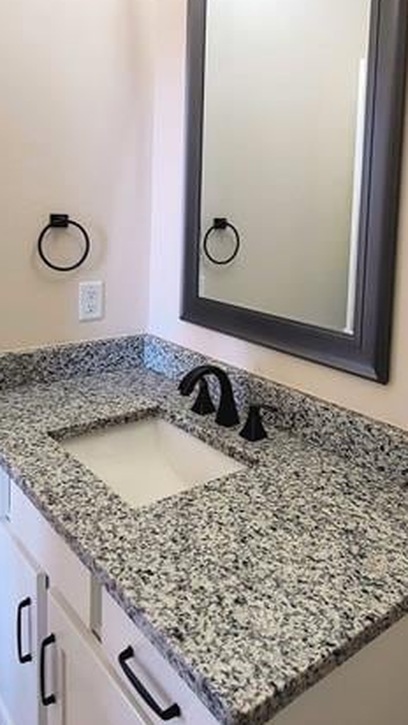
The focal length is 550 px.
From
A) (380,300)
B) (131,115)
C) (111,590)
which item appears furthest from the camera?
(131,115)

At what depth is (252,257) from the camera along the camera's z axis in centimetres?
142

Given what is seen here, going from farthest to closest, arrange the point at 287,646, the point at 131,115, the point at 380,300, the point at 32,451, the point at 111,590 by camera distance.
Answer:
the point at 131,115
the point at 32,451
the point at 380,300
the point at 111,590
the point at 287,646

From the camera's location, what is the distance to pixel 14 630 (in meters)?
1.36

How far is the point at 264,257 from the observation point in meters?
1.39

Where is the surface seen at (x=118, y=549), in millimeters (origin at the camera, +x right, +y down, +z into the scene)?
(-123, 273, 911)

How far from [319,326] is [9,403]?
0.84m

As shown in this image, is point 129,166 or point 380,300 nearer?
point 380,300

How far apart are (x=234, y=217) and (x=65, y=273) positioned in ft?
1.79

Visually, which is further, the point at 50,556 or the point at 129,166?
the point at 129,166

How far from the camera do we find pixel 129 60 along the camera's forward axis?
1.58 m

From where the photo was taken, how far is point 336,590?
31.7 inches

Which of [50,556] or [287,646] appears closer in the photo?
[287,646]

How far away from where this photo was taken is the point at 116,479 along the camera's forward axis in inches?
56.6

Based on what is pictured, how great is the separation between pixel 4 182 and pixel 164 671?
48.0 inches

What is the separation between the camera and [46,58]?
145 cm

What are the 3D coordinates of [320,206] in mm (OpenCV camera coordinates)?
(269, -361, 1189)

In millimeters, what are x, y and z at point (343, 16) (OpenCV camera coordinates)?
(294, -732, 1023)

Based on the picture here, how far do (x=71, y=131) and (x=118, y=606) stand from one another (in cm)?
124

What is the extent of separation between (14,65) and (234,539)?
1.31 m

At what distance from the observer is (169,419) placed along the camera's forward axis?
1.46m

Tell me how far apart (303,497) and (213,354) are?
1.96 ft

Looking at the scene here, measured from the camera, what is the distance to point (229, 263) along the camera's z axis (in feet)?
4.86
